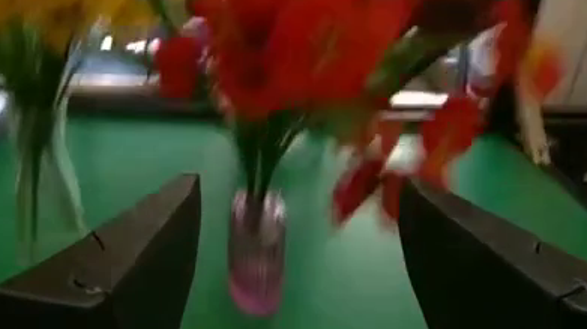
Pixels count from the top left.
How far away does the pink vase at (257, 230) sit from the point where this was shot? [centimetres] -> Maybe 36.5 cm.
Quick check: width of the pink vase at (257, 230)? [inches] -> About 1.7 in.
